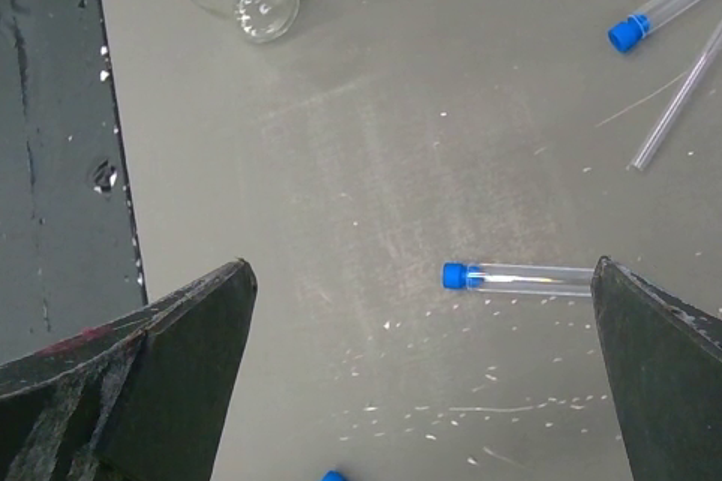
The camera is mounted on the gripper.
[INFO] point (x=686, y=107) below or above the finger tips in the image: above
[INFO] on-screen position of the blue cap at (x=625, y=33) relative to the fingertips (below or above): above
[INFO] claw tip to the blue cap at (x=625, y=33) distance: 19.0 centimetres
